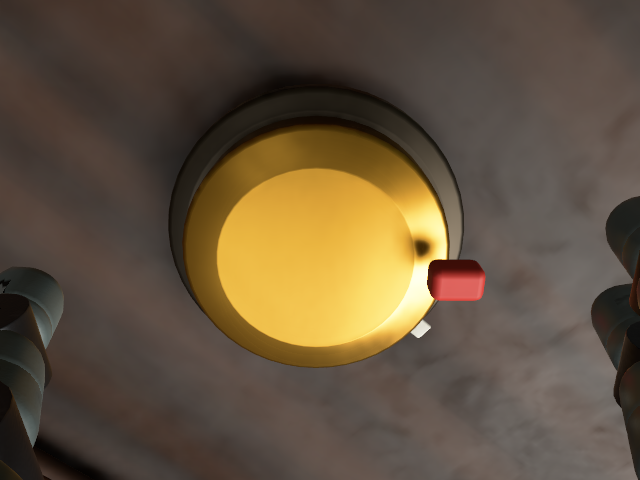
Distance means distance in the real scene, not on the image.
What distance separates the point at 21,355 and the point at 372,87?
0.492 feet

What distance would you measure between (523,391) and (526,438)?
3.1 centimetres

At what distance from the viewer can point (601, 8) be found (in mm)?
188

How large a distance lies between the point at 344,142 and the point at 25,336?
0.362 ft

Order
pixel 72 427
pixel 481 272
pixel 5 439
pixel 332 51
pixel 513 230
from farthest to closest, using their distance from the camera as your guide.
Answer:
pixel 72 427 → pixel 513 230 → pixel 332 51 → pixel 481 272 → pixel 5 439

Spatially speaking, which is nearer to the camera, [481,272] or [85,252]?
[481,272]

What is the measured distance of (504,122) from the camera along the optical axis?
0.669ft

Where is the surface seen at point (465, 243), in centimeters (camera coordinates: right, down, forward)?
(6.3, 0.2, 22.4)

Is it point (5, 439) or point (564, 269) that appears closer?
point (5, 439)

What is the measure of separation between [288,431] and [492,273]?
0.129 metres

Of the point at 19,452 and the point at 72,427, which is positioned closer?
the point at 19,452

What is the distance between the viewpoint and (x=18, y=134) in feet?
0.674

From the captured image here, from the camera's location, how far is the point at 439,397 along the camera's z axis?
0.842ft

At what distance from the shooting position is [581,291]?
23.4cm

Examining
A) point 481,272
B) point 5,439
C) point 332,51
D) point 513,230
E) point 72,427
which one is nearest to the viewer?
point 5,439

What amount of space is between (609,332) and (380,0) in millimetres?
135

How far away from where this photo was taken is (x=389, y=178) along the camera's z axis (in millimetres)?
178

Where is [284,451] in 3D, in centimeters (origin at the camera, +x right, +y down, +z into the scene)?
(-1.9, 11.0, 27.0)

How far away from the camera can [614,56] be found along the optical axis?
19.4 centimetres

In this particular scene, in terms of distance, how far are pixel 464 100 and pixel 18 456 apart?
0.594 feet

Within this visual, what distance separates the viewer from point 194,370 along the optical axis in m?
0.250

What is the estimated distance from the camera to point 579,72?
0.197m

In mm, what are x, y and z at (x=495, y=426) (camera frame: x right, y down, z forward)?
(89, 95, 264)
